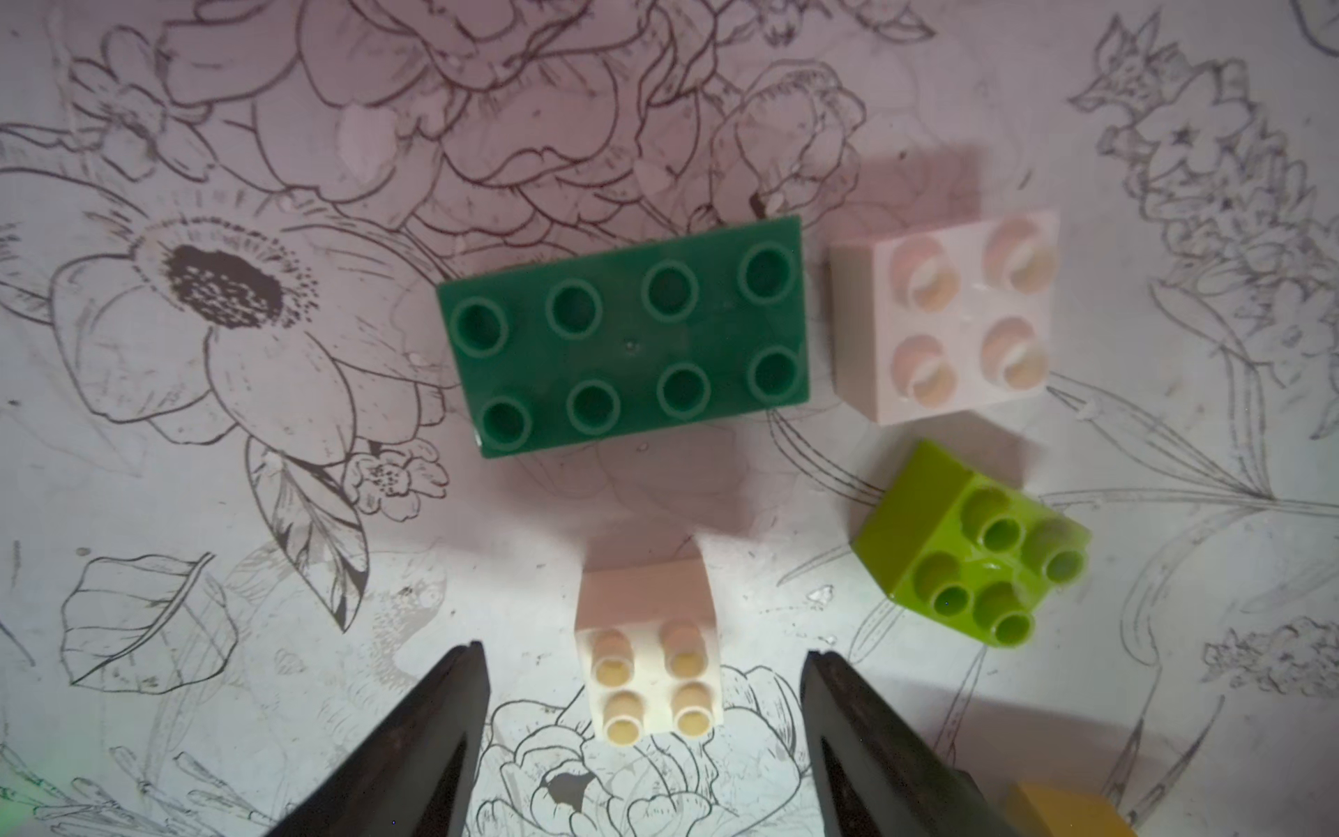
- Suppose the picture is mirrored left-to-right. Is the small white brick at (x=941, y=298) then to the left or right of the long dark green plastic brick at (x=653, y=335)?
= left
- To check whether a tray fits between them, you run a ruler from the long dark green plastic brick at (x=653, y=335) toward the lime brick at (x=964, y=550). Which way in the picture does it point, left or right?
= right
